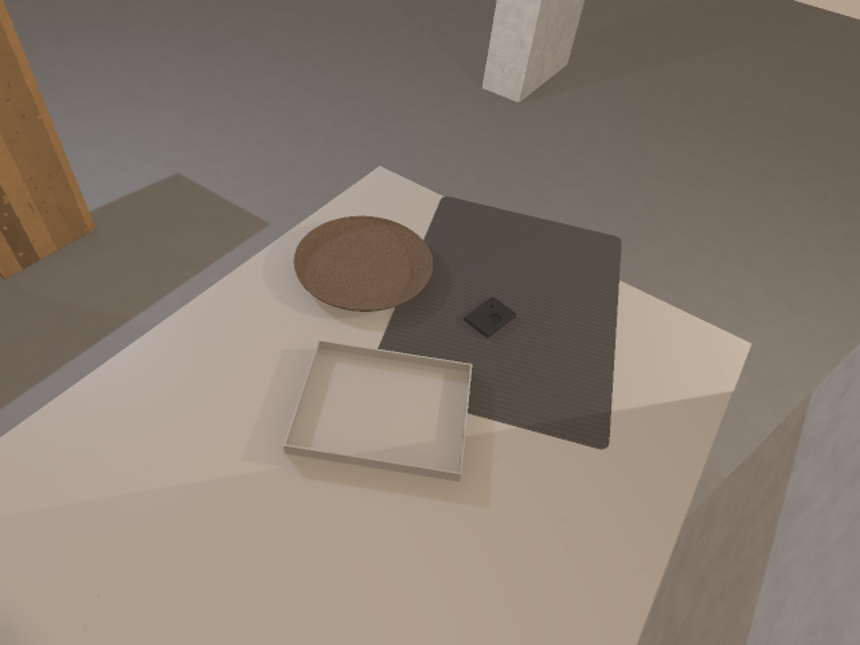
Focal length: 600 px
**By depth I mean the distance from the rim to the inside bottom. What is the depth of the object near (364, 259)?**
1.6 centimetres

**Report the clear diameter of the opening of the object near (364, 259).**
23.4 centimetres

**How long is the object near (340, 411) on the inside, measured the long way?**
23.2 centimetres

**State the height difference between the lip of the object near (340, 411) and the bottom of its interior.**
1.8 centimetres

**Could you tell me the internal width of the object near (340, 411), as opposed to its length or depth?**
18.0 centimetres

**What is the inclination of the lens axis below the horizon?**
48 degrees

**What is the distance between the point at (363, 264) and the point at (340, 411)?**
30.8 centimetres

